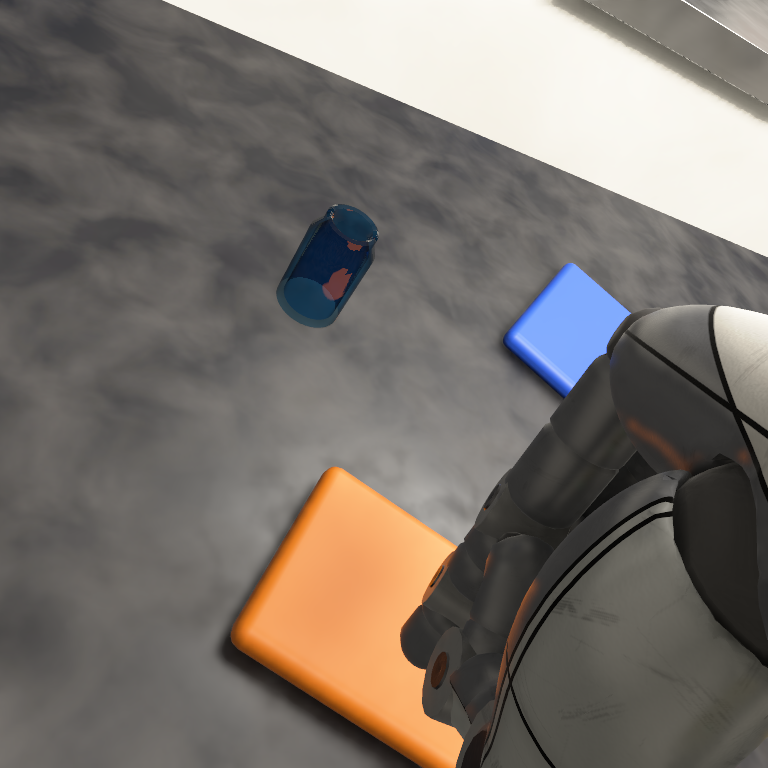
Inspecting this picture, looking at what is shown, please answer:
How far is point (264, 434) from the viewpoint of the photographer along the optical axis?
1.012 feet

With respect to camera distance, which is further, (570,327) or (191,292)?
(570,327)

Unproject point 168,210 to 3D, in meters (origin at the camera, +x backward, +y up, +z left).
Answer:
(-0.363, 0.092, 0.114)

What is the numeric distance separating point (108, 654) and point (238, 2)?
3.017ft

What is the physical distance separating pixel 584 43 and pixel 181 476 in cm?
99.3

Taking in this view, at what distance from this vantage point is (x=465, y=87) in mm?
1052

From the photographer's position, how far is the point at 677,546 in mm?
82

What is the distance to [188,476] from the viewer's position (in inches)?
10.98

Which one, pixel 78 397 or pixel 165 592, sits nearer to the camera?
pixel 165 592

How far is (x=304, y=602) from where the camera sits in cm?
25.6

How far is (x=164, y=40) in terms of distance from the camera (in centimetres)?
45.4

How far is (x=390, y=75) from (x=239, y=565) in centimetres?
92.7

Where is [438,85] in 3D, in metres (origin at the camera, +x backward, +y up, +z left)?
(-1.044, 0.456, -0.083)

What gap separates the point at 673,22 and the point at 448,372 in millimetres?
859

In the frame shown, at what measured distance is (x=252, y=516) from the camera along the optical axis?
282 millimetres

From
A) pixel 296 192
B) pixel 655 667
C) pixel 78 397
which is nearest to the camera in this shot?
pixel 655 667

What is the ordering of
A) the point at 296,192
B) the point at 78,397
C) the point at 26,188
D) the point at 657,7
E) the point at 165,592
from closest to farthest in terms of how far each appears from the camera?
1. the point at 165,592
2. the point at 78,397
3. the point at 26,188
4. the point at 296,192
5. the point at 657,7

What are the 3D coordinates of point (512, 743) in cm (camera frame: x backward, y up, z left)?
(-9.3, -4.9, -1.8)

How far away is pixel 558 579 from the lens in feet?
0.293

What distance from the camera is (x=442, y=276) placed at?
0.447 m

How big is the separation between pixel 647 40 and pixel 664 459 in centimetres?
111.9

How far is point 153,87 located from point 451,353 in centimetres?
24.5

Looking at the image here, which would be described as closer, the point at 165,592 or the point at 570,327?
the point at 165,592
